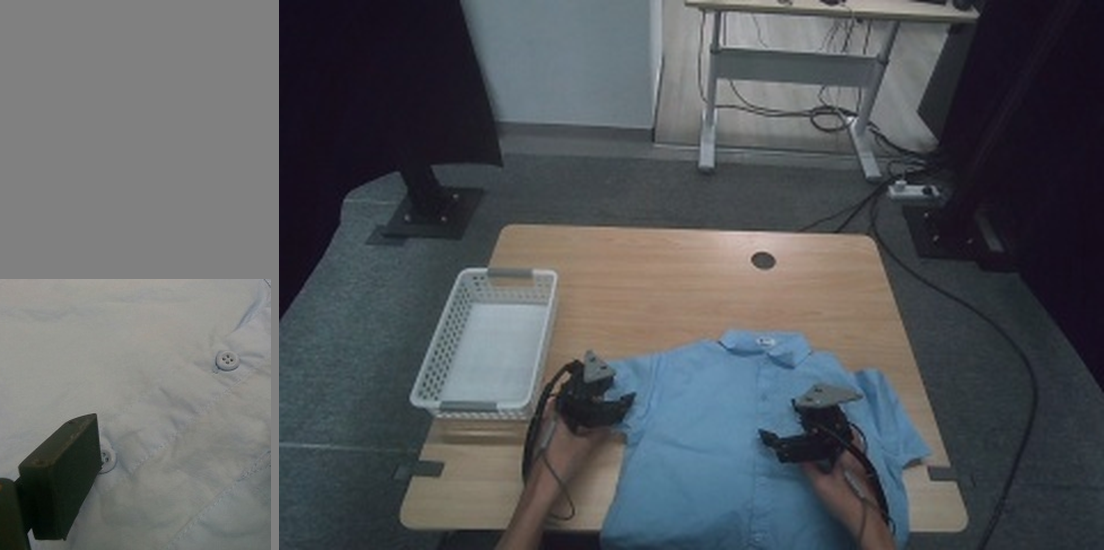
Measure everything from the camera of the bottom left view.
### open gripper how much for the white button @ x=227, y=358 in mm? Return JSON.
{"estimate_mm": 12}

